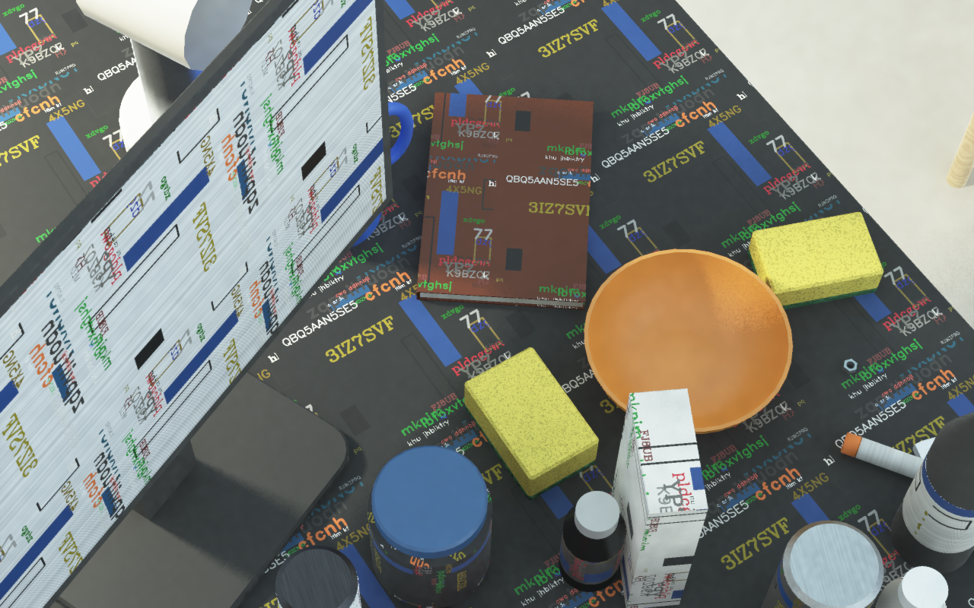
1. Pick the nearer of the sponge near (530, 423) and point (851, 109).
The sponge near (530, 423).
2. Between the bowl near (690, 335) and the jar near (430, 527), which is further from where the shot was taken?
The bowl.
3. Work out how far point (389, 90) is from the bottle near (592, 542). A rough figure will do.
About 47 centimeters.
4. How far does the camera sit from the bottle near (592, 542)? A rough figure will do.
About 126 centimeters.
